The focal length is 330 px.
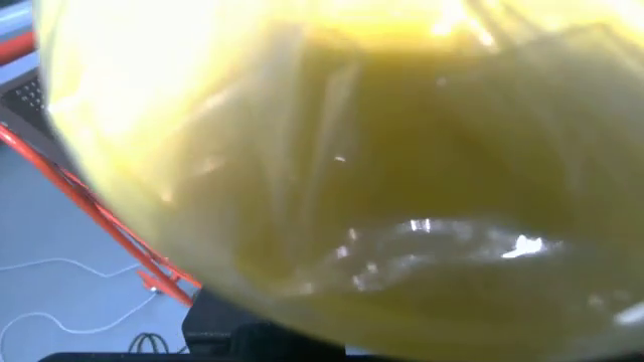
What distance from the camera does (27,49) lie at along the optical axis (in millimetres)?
464
